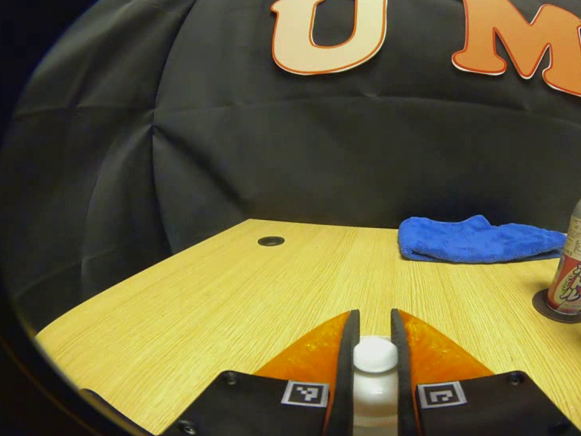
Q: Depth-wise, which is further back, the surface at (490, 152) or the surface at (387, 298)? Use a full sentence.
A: From the camera's viewpoint, the farther of the surface at (490, 152) and the surface at (387, 298) is the surface at (490, 152).
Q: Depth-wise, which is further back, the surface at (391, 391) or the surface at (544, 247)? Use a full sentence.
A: From the camera's viewpoint, the farther of the surface at (391, 391) and the surface at (544, 247) is the surface at (544, 247).
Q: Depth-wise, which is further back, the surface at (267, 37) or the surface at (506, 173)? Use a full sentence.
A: From the camera's viewpoint, the farther of the surface at (267, 37) and the surface at (506, 173) is the surface at (267, 37).
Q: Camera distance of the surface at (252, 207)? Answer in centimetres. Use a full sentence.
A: The camera is separated from the surface at (252, 207) by 68.0 centimetres.
